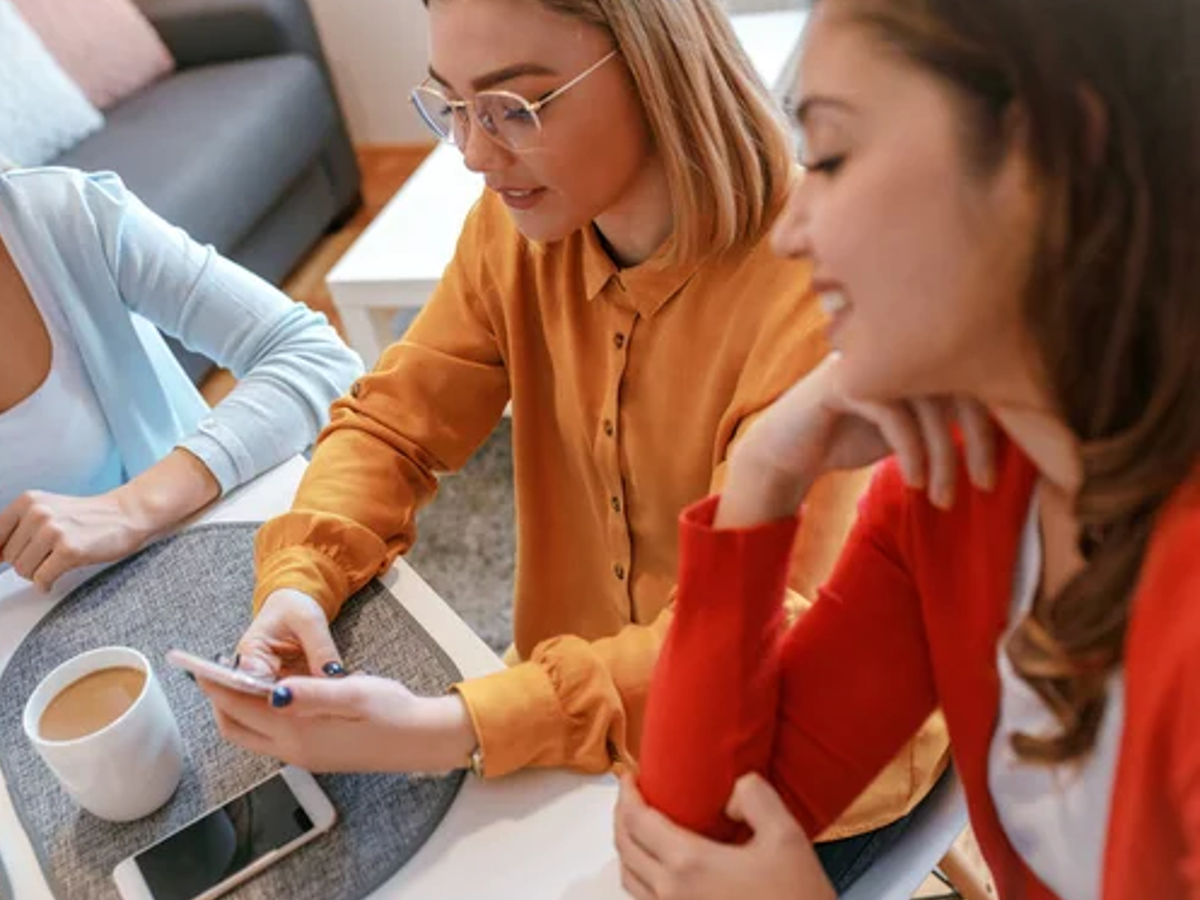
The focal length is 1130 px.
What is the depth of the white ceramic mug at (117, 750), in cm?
76.9
